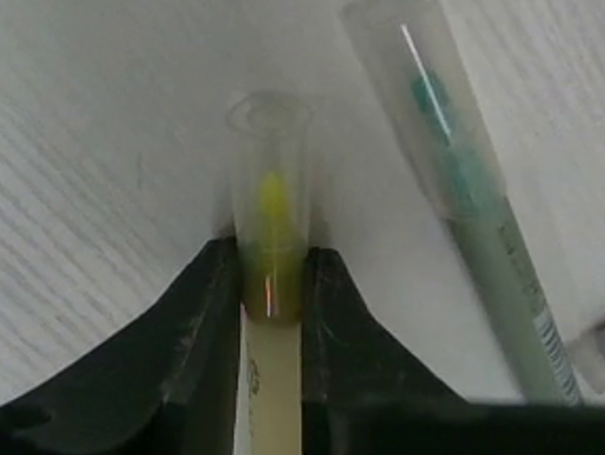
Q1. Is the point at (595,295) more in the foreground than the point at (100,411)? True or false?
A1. False.

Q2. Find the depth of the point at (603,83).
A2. 5.1 inches.

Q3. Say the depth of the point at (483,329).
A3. 6.4 inches.

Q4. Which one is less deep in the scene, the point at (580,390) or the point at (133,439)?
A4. The point at (133,439).

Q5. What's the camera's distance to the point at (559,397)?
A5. 6.6 inches.

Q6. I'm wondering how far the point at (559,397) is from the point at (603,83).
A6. 2.7 inches.

